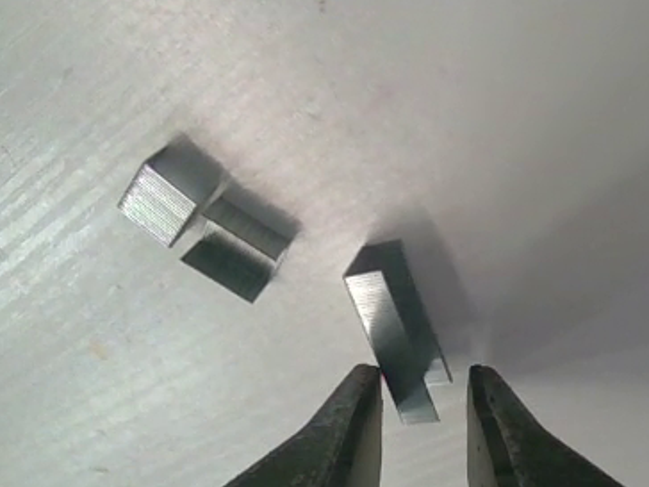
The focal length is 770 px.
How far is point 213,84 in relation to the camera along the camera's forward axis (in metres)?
0.142

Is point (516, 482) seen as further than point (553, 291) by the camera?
No

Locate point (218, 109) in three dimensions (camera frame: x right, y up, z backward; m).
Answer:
(-0.018, 0.024, -0.143)

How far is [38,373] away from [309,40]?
114mm

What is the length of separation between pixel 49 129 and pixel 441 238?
0.079m

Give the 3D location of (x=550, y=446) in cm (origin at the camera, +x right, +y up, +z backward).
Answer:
(2.9, -2.7, -9.6)

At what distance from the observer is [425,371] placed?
0.148 m

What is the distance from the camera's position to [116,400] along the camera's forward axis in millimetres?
191

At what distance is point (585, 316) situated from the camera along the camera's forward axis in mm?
137

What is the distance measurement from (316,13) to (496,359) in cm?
7.3

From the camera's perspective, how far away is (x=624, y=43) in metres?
0.113

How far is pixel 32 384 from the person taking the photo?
199 millimetres

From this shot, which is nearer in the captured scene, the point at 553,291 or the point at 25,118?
the point at 553,291

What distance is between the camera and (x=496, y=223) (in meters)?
0.135

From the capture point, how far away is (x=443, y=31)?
12.3cm

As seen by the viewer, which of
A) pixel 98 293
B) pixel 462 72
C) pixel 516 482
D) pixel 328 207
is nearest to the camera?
pixel 516 482

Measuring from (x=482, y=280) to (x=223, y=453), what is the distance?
0.276ft

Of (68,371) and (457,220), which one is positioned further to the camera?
(68,371)

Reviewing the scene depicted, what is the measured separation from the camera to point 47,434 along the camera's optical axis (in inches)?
8.16

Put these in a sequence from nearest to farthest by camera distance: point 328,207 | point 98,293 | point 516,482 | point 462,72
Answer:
point 516,482
point 462,72
point 328,207
point 98,293

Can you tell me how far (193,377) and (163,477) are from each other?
3.8cm

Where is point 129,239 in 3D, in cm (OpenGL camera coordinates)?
(-4.0, 0.0, -16.6)

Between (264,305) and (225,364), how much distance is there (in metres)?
0.020
